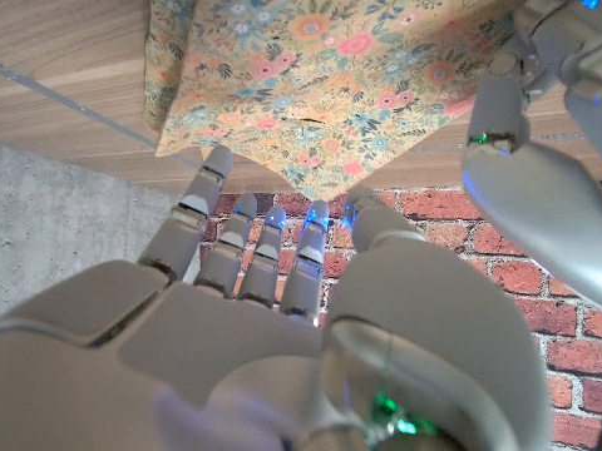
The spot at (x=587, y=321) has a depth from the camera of 58.2 centimeters.
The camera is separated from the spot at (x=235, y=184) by 64.0 centimeters.
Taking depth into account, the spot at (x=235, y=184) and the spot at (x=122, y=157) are 24.5 centimeters apart.
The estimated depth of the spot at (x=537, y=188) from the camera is 14.0 centimeters.
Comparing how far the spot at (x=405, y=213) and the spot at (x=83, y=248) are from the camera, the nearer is the spot at (x=83, y=248).
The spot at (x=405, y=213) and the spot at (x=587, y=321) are 38.0 centimeters apart.
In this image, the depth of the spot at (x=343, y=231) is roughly 69.0 centimeters.
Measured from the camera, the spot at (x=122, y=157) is 44.0 centimeters away.
